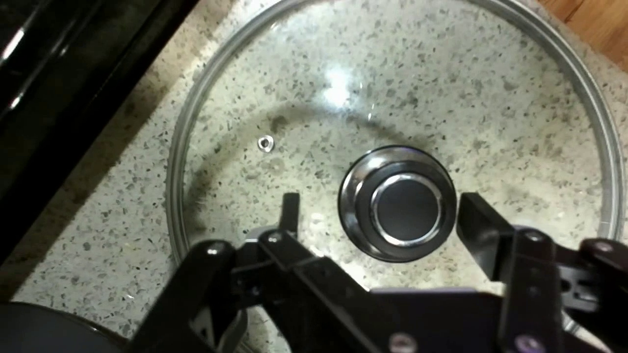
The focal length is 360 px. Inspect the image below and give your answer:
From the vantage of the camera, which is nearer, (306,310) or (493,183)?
(306,310)

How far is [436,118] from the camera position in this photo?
0.717 ft

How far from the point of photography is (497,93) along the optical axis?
21.7cm

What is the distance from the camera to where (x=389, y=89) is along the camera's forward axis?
0.717ft

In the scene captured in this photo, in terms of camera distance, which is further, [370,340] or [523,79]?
[523,79]

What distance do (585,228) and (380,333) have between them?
211 millimetres

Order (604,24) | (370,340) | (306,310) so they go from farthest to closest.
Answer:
(604,24) → (306,310) → (370,340)

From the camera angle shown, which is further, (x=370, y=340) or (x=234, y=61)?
(x=234, y=61)

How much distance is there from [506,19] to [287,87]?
13.7cm

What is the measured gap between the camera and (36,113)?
18.1 cm

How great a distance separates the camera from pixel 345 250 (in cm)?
22.5

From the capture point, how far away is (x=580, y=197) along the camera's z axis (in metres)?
0.218

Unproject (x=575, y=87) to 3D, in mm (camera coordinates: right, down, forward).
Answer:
(154, -54, 214)

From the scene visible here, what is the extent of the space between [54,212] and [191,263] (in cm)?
18.1

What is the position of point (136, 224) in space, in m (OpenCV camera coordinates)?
(-0.114, 0.030, 0.229)

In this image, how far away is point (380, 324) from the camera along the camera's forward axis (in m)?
0.074

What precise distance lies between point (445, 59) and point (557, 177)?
0.099 metres

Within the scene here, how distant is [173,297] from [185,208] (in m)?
0.144

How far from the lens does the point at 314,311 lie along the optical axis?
0.286 feet

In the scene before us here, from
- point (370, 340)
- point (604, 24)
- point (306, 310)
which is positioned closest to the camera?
point (370, 340)

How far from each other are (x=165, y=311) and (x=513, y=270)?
0.090 meters

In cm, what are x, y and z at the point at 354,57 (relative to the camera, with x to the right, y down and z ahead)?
(2.3, -7.3, 21.8)

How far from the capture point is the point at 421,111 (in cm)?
21.9
